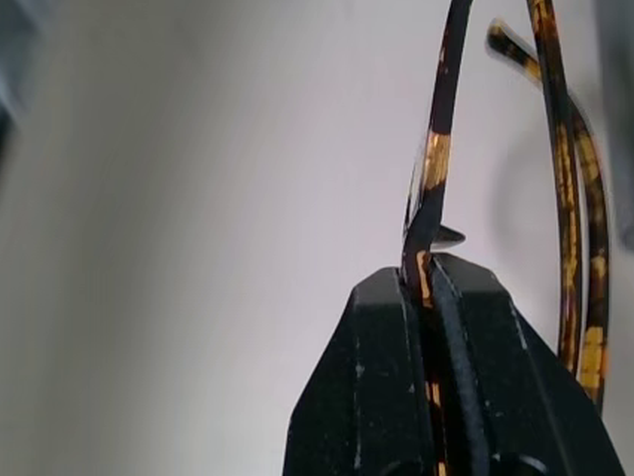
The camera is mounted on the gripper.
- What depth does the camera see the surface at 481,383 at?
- The surface at 481,383 sits about 6.3 centimeters away.
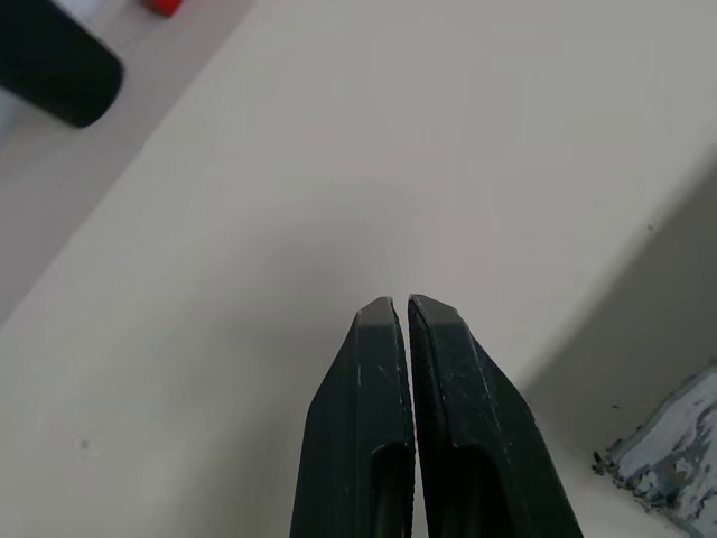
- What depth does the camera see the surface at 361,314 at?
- The surface at 361,314 sits about 8.4 centimeters away.
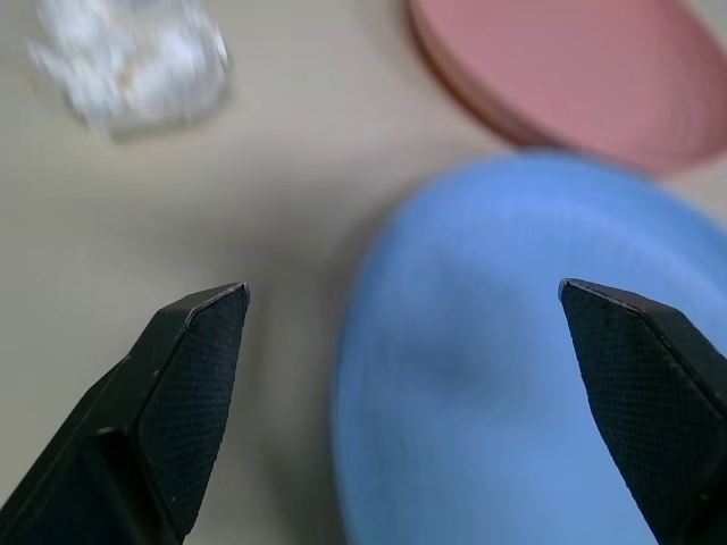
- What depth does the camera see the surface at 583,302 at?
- The surface at 583,302 sits about 9.4 centimeters away.
